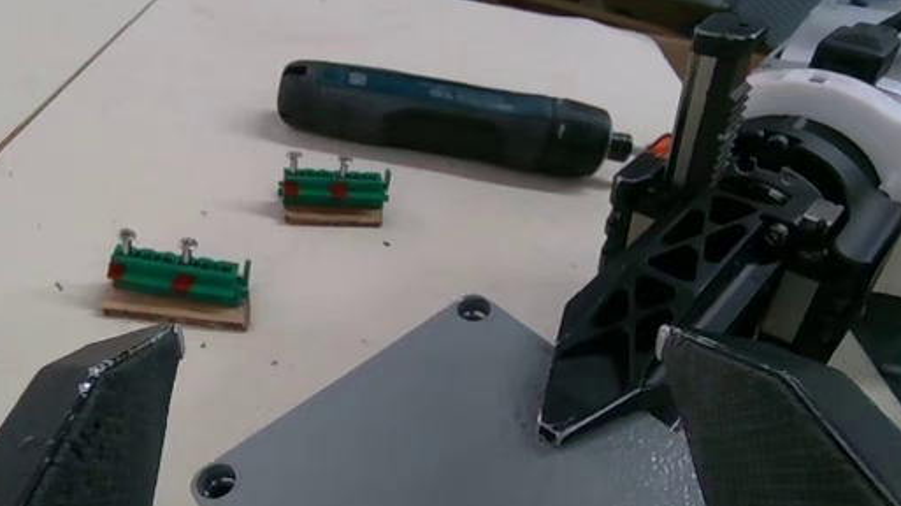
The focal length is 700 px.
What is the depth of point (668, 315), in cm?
13.9
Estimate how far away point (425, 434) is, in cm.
13.4
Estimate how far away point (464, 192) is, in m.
0.341
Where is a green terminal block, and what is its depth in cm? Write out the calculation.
Pixel: (146, 271)
Endpoints: (111, 257), (248, 280)
Size in pixels = √((248 − 111)² + (280 − 257)²) = 139 px
True size ≈ 4.7 cm
Depth = focal length × true size ÷ size in pixels = 700 × 4.7 ÷ 139 = 23.7 cm
